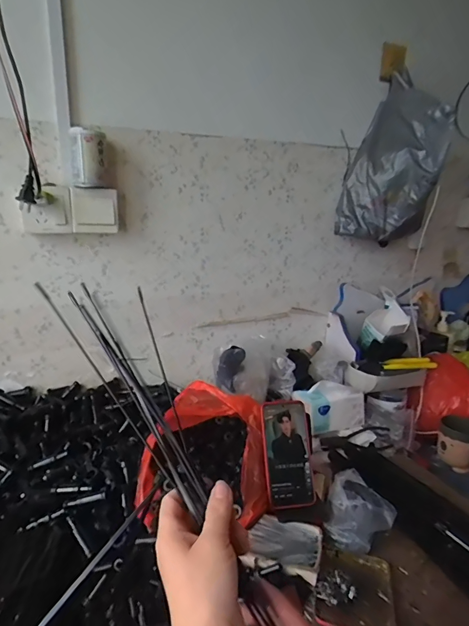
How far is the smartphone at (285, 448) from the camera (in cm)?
63.6
